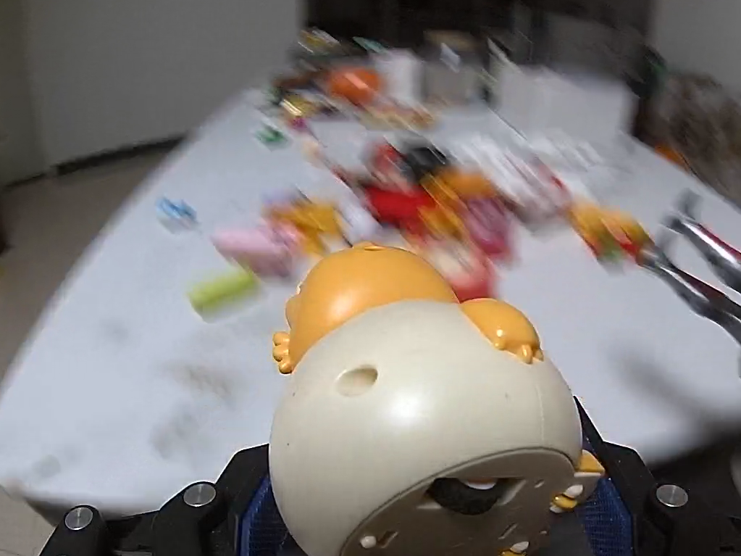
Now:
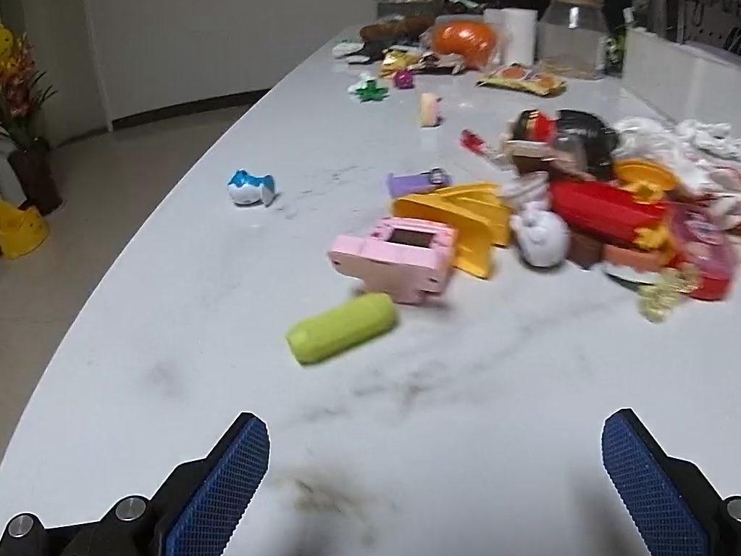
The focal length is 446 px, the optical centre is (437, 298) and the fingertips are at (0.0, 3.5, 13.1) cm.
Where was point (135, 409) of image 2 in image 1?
[100, 355]
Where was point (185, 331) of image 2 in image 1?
[132, 307]
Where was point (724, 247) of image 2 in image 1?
[507, 230]
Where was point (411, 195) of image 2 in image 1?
[275, 208]
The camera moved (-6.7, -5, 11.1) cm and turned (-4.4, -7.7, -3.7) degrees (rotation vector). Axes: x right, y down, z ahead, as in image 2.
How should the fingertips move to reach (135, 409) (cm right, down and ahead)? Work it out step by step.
In image 1: (100, 355)
Lens distortion: too large to triangulate
Depth by eye ≈ 17.0 cm
Right of the camera ≈ -14.2 cm
Down from the camera ≈ 5.3 cm
Offset = (right, down, depth) - fingertips = (-14.2, 5.3, 17.0) - (0.0, 3.5, 13.1) = (-14.2, 1.8, 3.9) cm
Between the fingers? no
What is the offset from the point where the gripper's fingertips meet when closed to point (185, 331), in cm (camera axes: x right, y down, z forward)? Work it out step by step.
In image 1: (132, 307)
Lens distortion: too large to triangulate
Depth by eye ≈ 20.9 cm
Right of the camera ≈ -13.4 cm
Down from the camera ≈ 1.8 cm
Offset = (right, down, depth) - fingertips = (-13.4, 1.8, 20.9) - (0.0, 3.5, 13.1) = (-13.4, -1.7, 7.8) cm
Between the fingers? no
